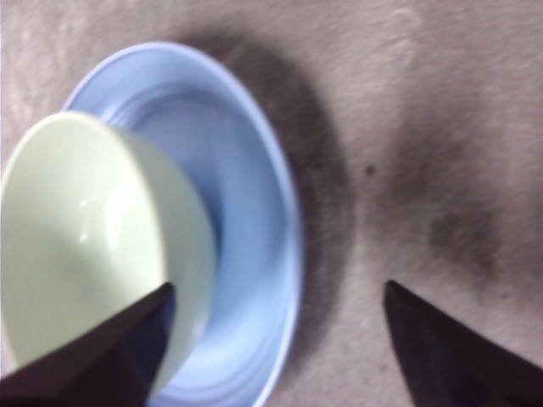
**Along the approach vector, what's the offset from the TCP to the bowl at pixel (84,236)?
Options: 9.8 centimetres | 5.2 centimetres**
9.8 centimetres

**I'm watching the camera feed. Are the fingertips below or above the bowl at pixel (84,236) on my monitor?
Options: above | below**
below

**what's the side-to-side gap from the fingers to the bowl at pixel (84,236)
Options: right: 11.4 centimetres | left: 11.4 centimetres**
left: 11.4 centimetres

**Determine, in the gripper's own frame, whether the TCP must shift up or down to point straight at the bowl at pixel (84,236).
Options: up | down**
down

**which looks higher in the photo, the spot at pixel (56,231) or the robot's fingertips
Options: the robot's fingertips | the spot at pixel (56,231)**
the spot at pixel (56,231)

